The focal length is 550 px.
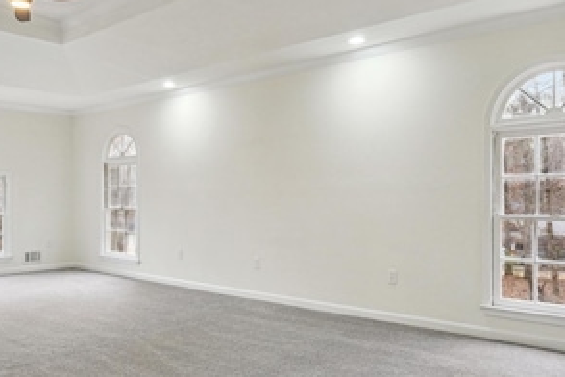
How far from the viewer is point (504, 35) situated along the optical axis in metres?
4.85

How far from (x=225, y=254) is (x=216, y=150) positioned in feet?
4.24

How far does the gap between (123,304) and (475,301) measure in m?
3.50

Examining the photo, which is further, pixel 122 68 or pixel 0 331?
pixel 122 68

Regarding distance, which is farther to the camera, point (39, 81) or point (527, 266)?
point (39, 81)

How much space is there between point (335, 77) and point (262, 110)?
1.00 meters

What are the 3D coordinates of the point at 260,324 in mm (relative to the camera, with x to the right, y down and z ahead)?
(-234, 1275, 5128)

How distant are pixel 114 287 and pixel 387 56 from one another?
4312 mm

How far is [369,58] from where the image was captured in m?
5.57

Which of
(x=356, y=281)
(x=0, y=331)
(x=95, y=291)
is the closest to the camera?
(x=0, y=331)

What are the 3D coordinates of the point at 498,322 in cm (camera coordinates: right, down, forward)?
(176, 112, 480)

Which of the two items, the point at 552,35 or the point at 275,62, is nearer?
the point at 552,35

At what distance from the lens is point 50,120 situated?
8.51m

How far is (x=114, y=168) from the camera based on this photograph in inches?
324

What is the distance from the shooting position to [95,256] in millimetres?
8377

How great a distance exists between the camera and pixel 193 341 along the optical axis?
14.6 ft

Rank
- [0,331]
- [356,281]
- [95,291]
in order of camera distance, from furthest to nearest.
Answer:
1. [95,291]
2. [356,281]
3. [0,331]

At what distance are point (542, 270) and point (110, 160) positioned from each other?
235 inches

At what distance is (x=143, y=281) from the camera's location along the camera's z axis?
7.44 m

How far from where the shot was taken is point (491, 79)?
491 centimetres

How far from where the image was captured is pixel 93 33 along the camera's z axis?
224 inches

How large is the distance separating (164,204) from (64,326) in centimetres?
280

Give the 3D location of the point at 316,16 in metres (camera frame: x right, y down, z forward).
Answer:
(0.25, -1.45, 4.82)
